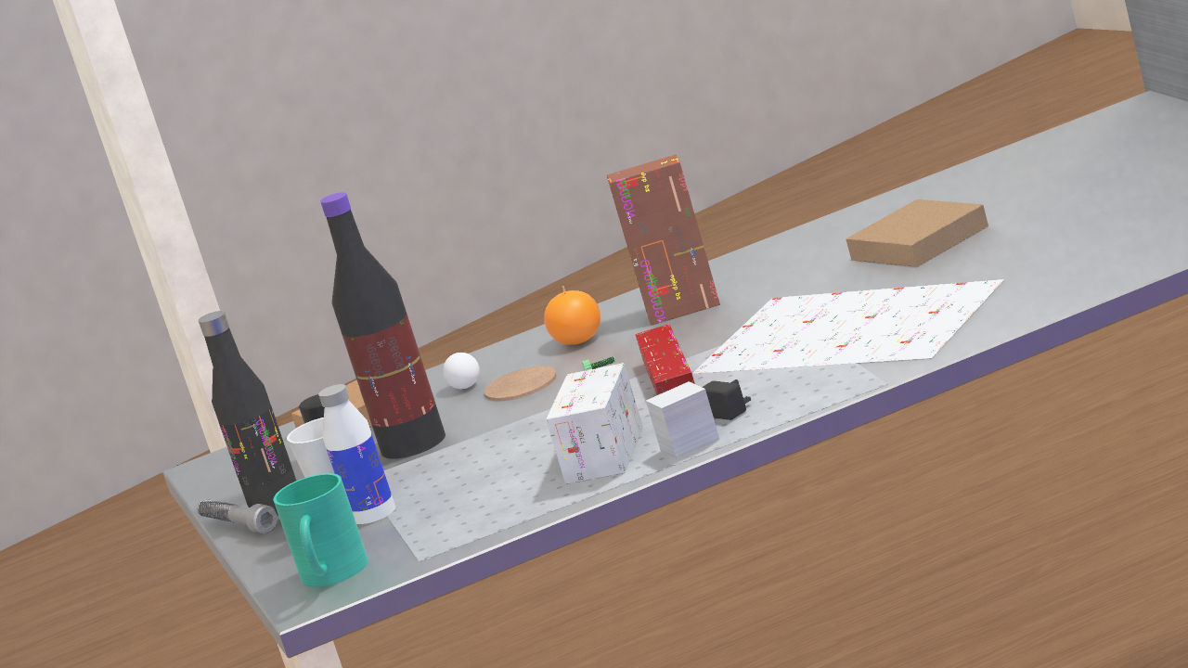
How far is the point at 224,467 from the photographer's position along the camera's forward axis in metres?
3.456

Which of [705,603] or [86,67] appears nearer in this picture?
[86,67]

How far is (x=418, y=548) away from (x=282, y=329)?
3476 millimetres

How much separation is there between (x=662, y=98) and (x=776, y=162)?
14.68 inches

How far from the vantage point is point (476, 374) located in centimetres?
346.4

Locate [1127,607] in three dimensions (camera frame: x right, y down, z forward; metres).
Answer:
(0.812, 0.416, 4.519)

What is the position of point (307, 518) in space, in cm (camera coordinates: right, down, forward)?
(-28.8, 18.5, 298.9)

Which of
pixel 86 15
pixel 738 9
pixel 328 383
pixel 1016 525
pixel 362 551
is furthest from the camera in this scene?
pixel 738 9

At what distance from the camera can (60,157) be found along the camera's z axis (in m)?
6.149

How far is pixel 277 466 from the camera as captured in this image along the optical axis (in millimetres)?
3243

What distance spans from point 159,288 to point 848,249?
136.4 centimetres

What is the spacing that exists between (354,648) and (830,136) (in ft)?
8.178

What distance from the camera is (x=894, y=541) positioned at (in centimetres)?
498.2

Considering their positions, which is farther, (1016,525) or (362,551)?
(1016,525)

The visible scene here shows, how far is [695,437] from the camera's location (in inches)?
121.46

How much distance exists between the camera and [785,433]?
307.6cm

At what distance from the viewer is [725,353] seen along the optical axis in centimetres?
333.7
